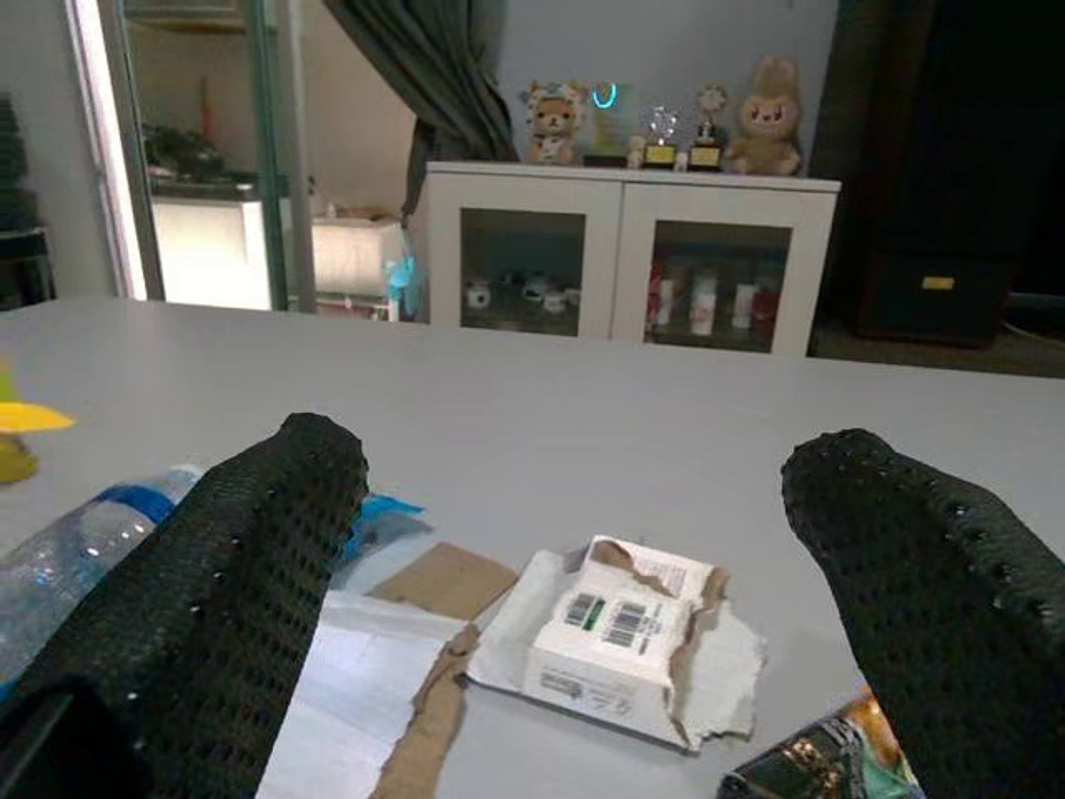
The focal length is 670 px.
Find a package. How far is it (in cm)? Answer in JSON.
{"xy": [619, 633], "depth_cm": 28.2}
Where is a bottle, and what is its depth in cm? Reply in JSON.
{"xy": [50, 573], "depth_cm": 26.8}
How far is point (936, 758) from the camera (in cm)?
7.0
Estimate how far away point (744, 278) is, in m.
1.124
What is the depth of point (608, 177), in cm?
109.9
